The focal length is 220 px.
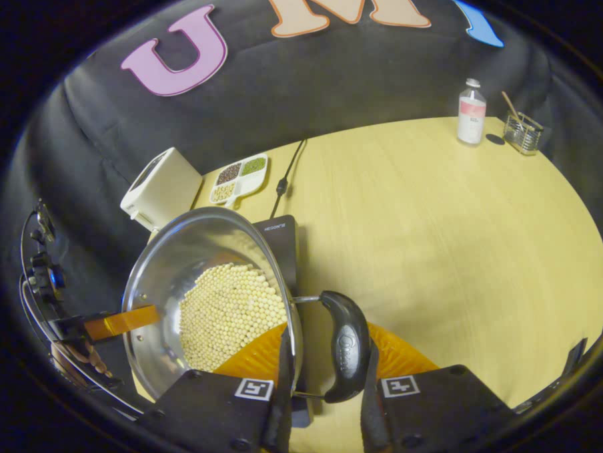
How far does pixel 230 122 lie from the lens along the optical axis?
480 millimetres

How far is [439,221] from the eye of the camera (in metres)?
0.289

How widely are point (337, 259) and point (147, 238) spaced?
0.672 m

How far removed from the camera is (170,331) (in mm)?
218

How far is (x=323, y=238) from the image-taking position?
0.345m

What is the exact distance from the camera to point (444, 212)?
0.963 ft

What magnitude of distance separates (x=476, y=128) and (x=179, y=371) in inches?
28.24

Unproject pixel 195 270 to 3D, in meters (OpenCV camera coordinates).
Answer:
(-0.139, 0.062, 0.249)

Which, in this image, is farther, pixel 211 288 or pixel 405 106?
pixel 405 106

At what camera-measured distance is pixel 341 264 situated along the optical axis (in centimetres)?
30.6

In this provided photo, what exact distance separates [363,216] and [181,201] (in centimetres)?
44.3

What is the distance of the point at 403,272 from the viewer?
26.4 cm

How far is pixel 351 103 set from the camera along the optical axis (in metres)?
0.456

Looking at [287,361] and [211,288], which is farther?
[211,288]

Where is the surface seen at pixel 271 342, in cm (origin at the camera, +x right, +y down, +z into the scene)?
(-1.9, 7.6, 10.7)

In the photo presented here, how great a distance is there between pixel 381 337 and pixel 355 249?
21.4 cm

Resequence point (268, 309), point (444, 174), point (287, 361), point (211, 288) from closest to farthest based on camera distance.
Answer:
point (287, 361) → point (268, 309) → point (211, 288) → point (444, 174)

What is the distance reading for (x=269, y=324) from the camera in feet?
0.585

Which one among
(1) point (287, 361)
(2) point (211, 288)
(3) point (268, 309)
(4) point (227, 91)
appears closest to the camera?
(1) point (287, 361)

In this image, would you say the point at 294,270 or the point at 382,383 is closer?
the point at 382,383

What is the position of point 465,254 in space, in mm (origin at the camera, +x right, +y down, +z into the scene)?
(236, 43, 241)

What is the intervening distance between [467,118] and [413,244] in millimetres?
355

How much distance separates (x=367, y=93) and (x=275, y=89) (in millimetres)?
228
